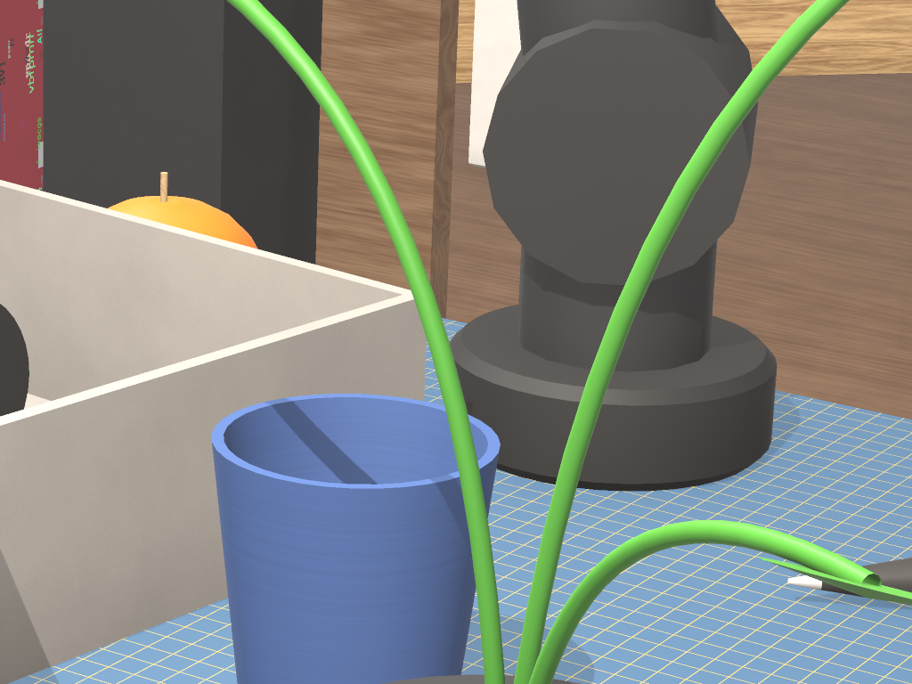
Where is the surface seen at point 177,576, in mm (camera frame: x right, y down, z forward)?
(-80, 68, 878)

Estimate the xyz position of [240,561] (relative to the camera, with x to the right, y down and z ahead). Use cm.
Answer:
(-5.3, 5.4, 74.6)

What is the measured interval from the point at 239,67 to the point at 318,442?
2.08m

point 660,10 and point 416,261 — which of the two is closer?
point 416,261

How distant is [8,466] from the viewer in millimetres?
814

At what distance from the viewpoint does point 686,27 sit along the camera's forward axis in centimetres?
98.3

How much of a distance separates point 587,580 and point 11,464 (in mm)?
305

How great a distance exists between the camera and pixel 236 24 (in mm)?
2830

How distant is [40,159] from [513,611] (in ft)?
1.06

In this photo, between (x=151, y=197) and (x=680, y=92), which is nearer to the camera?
(x=680, y=92)

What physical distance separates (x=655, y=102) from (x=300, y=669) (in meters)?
0.29

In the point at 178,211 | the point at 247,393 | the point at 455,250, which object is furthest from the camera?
the point at 455,250

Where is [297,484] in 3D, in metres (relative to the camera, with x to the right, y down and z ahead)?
(-0.038, 0.034, 0.724)

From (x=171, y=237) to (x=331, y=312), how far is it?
7.1 centimetres

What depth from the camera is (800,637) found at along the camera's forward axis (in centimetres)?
88.7

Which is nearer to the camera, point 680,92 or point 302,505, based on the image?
point 302,505

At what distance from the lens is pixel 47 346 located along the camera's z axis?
1050 mm

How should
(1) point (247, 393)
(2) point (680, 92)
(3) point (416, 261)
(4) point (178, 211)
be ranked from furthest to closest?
(4) point (178, 211) → (2) point (680, 92) → (1) point (247, 393) → (3) point (416, 261)

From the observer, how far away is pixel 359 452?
789 millimetres

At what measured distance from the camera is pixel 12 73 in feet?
3.61

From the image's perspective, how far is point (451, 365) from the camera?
1.874 ft

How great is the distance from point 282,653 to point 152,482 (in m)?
0.13

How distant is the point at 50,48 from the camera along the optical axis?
2928 millimetres
